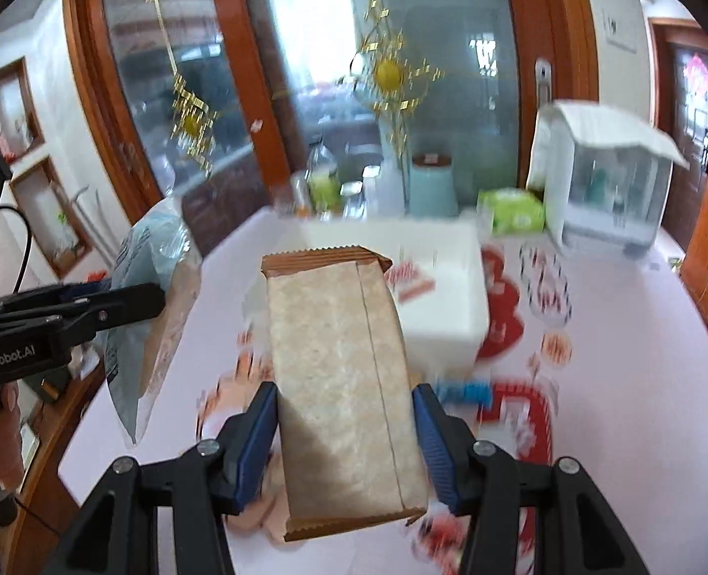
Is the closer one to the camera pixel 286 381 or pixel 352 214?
pixel 286 381

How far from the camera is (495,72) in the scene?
0.49 metres

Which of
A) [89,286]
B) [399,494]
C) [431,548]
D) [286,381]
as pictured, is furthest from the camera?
[431,548]

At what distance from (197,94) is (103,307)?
0.94 metres

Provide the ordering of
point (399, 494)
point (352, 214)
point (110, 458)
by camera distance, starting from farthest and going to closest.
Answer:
1. point (352, 214)
2. point (110, 458)
3. point (399, 494)

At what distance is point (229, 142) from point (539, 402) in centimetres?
99.6

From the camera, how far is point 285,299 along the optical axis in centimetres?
12.7

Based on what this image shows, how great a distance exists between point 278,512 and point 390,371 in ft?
0.86

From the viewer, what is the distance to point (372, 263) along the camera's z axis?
0.14 meters

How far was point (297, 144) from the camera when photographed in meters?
0.74

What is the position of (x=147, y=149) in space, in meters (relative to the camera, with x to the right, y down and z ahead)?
(-0.831, -0.584, 0.937)

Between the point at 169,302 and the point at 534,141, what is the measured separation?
26.39 inches

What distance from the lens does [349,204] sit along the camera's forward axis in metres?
0.72

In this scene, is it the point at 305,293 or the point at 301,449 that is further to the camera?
the point at 305,293

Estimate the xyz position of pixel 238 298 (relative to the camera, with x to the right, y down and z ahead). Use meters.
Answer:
(-0.218, 0.019, 0.547)

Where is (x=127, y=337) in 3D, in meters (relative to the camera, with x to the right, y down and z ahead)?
(-0.129, 0.026, 0.136)

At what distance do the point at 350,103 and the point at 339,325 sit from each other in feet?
2.26

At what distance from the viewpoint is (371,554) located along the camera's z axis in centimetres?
20.5

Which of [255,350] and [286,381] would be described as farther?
[255,350]

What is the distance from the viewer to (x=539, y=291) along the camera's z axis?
43.9cm

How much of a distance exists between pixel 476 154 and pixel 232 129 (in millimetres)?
690

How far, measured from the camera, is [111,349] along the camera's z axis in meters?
0.14

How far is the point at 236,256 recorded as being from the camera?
67.8 centimetres
